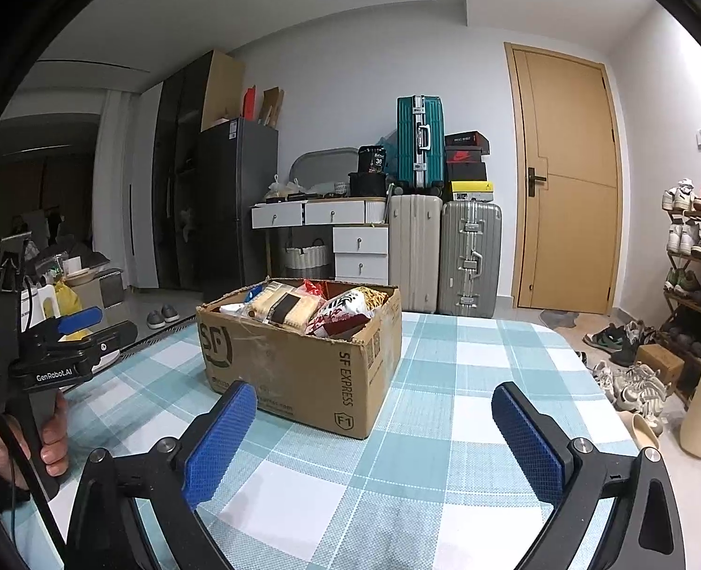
Query: Find the distance between the spot at <509, 213> and the camera.
Result: roughly 6 ft
Query: How much more distant than the spot at <374, 436> is the spot at <489, 78>?
Result: roughly 5 ft
Query: Is it more than 10 ft from the camera to the spot at <202, 292>?
Result: no
Query: how far away is the spot at <509, 213> from the spot at <489, 78>
Result: roughly 4 ft
Query: Which is closest to the camera between the spot at <283, 198> and the spot at <179, 229>?
Result: the spot at <283, 198>
Query: How distant is the spot at <202, 292> from the spot at <179, 229>?
Result: roughly 2 ft
